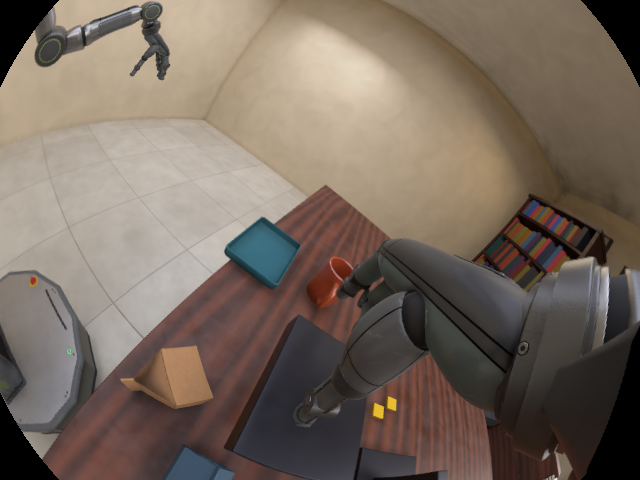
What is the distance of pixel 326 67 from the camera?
2233mm

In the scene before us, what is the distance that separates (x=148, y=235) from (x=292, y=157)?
2272 millimetres

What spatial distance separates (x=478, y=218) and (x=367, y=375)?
3.395 metres

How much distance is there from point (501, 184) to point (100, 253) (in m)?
4.214

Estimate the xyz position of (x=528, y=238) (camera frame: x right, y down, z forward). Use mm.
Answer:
(2413, -17, 1634)

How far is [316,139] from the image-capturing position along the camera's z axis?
269.5 centimetres

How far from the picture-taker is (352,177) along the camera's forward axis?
279.8 cm

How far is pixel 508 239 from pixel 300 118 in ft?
10.542

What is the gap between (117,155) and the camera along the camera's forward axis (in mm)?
1179

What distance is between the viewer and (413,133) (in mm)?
2359

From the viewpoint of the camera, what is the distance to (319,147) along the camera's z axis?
273.2cm

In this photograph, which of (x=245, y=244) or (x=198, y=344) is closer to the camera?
(x=198, y=344)

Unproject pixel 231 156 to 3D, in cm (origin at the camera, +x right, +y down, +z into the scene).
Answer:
(-117.1, -110.5, 251.6)

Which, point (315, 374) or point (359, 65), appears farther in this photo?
point (359, 65)

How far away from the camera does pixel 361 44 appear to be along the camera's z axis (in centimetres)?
198.1

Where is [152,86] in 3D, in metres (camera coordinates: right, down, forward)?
(-2.035, -1.865, 1.535)

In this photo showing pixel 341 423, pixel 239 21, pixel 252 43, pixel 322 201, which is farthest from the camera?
pixel 252 43

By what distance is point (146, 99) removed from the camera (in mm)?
1601

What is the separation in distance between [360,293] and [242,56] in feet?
12.293

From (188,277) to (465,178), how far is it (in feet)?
10.652

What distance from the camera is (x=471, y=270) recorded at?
0.218 feet

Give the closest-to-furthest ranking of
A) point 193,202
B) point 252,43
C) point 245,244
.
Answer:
point 245,244 < point 193,202 < point 252,43

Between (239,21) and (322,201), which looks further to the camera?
(239,21)
